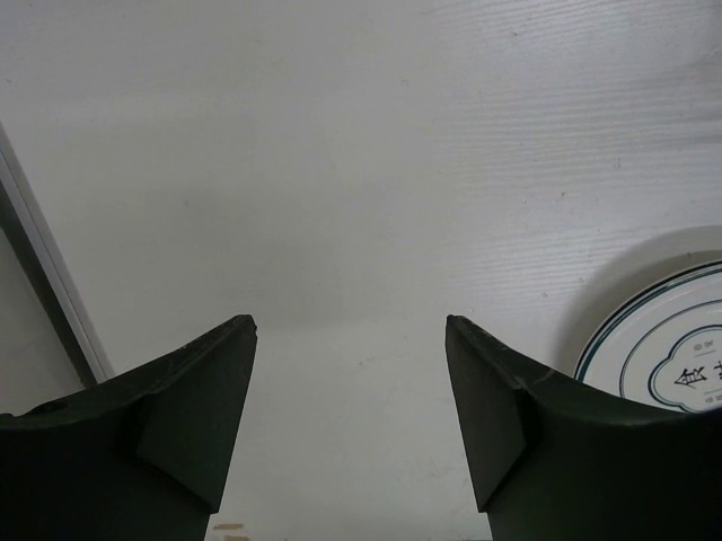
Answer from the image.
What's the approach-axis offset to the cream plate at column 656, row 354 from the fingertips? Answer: Still 63 mm.
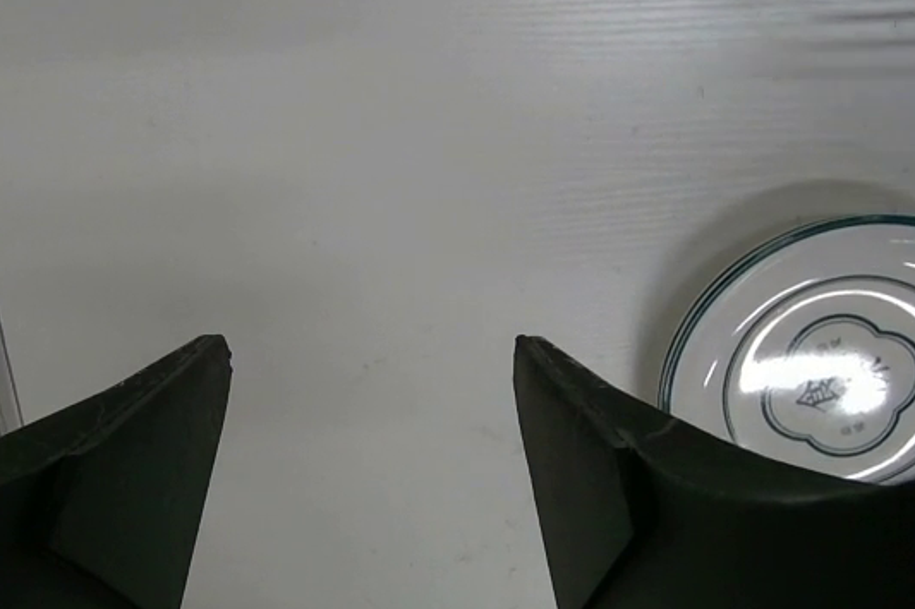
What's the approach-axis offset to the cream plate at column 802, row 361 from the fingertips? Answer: Still 98 mm.
